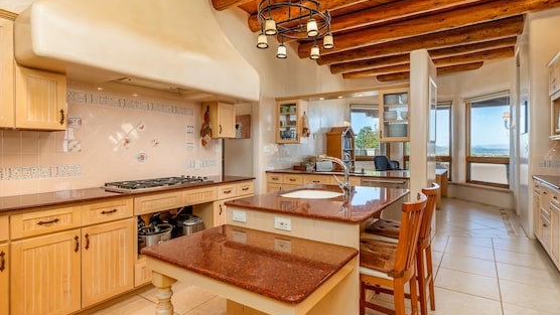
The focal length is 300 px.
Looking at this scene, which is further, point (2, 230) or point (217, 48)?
point (217, 48)

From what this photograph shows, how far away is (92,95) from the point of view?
294cm

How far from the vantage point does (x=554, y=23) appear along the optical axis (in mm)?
3762

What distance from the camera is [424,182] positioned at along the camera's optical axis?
3.43 m

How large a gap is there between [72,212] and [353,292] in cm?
209

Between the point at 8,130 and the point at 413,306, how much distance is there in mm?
3215

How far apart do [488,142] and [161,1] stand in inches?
287

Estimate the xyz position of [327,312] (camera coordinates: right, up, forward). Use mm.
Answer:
(277, -891, 1734)

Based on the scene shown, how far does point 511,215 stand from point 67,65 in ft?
23.2

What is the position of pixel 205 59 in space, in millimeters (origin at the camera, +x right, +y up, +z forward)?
(-763, 1012, 3113)

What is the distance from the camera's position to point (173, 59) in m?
2.81

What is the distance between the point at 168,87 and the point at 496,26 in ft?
16.3

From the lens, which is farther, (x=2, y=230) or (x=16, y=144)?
(x=16, y=144)

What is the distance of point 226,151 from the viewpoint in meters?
5.43

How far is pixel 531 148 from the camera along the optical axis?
3.94 m

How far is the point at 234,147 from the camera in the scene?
529 cm

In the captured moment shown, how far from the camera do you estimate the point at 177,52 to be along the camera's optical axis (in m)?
2.85

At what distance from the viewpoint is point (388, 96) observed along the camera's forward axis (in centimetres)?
452

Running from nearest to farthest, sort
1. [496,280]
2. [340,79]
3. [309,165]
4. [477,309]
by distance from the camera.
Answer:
[477,309], [496,280], [309,165], [340,79]

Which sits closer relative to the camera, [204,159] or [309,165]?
[204,159]

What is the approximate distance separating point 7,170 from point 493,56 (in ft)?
25.1

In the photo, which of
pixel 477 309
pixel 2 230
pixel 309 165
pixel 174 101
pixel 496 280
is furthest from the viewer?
pixel 309 165

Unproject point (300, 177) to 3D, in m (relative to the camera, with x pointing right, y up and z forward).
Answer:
(0.34, -0.32, 4.83)
